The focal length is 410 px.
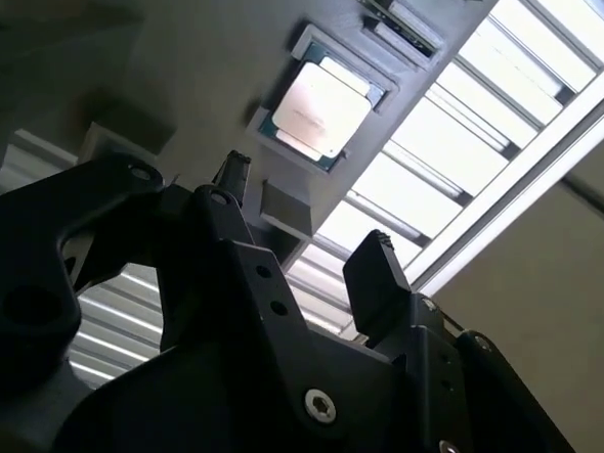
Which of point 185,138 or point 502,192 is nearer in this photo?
point 185,138

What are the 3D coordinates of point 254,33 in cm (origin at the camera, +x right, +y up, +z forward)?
(-2.4, 9.9, 20.5)

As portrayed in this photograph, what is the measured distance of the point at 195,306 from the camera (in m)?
0.09

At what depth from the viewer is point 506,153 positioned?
9.97 inches

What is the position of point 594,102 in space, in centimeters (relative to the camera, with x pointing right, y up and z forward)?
(17.0, 7.2, 23.7)

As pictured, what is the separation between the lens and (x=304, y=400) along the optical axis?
0.06 metres

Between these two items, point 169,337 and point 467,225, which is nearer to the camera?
point 169,337

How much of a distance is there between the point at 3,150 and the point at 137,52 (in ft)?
0.41

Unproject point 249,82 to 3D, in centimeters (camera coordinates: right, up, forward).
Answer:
(-2.9, 7.8, 21.7)

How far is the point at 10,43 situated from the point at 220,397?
0.363 ft

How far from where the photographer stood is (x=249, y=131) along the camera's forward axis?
22.0 cm

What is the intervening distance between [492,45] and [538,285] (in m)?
0.57

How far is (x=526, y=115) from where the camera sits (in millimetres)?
240

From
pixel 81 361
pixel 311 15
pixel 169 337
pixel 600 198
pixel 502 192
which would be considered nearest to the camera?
pixel 169 337

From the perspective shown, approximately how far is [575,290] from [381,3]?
659mm

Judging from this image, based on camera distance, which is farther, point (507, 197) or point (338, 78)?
point (507, 197)

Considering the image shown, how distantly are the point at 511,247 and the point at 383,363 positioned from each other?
1.991ft

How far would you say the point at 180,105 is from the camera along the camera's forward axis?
0.22 metres

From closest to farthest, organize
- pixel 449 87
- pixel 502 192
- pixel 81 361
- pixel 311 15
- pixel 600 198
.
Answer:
pixel 311 15
pixel 449 87
pixel 502 192
pixel 81 361
pixel 600 198

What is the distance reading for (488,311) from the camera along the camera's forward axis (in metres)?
0.72

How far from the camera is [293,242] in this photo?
23.6 cm

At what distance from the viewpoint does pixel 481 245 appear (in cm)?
28.7
